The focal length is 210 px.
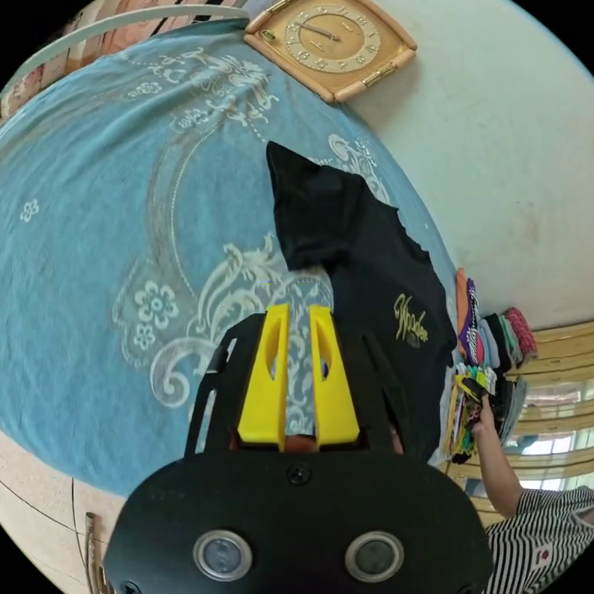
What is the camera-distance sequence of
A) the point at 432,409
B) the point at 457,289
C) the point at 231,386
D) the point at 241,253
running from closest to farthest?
the point at 231,386
the point at 241,253
the point at 432,409
the point at 457,289

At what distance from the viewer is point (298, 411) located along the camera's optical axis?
10.59 inches

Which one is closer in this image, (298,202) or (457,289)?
(298,202)

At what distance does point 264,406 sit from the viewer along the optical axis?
6.7 cm

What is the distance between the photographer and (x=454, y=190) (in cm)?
77.5

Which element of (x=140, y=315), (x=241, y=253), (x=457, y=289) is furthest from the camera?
(x=457, y=289)

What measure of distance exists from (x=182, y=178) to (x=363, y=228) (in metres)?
0.36

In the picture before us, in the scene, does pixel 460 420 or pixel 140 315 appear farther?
pixel 460 420

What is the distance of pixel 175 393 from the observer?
18.2cm

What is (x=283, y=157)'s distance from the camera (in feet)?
1.08

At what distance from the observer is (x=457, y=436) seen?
65.4 centimetres

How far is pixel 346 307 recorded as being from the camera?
369 millimetres

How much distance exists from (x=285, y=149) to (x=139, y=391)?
0.42 meters

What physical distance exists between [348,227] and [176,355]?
364mm

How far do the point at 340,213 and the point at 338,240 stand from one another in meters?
0.07

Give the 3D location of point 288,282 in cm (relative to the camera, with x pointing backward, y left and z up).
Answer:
(-30.5, 1.3, 2.1)

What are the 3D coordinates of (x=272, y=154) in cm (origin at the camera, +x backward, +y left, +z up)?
(-31.5, 4.1, 24.3)

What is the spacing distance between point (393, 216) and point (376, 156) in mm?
274

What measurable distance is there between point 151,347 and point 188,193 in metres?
0.19

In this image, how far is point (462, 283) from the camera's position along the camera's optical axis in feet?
3.41

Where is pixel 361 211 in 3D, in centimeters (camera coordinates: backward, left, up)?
(-44.5, -14.4, 19.4)

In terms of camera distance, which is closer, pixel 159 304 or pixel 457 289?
pixel 159 304

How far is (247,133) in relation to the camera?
0.31 metres
